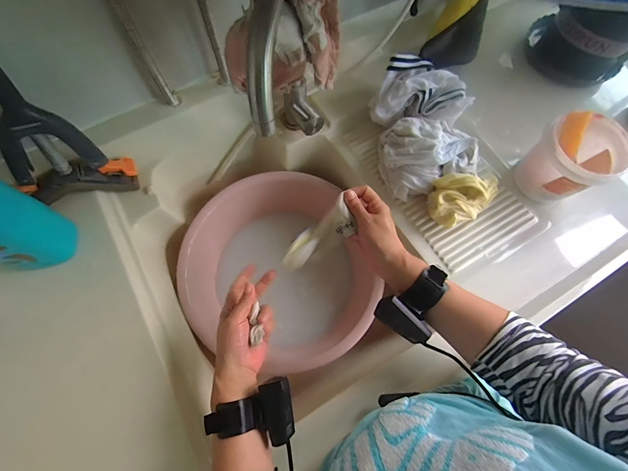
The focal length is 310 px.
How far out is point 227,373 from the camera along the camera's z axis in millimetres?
381

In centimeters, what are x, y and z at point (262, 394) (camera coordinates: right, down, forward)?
(-6.0, 18.7, 36.8)

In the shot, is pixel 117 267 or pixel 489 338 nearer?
pixel 489 338

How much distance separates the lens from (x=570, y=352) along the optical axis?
33.8 cm

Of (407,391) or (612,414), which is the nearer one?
(612,414)

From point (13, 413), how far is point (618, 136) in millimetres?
934

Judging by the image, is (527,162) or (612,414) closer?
(612,414)

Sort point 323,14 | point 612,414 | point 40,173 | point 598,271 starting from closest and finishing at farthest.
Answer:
point 612,414 → point 323,14 → point 40,173 → point 598,271

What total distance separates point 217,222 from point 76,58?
321mm

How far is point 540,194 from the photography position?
524 millimetres

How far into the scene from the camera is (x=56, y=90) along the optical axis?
455 millimetres

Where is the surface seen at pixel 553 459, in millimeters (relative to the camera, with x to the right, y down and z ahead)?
(176, 164, 230)

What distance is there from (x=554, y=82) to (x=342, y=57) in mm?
442

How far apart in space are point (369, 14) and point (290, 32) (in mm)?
385

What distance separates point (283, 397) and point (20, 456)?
0.340 m

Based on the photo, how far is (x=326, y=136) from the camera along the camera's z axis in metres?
0.606

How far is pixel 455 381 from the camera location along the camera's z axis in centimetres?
42.0

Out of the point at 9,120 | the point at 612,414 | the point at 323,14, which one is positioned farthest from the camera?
the point at 9,120

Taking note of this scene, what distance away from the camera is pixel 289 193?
0.645 m

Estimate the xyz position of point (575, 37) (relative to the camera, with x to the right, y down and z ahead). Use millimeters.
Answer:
(486, -369, 583)

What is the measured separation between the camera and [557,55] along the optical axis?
0.615m

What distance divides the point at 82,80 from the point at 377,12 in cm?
53.0

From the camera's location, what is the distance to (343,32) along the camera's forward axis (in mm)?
651
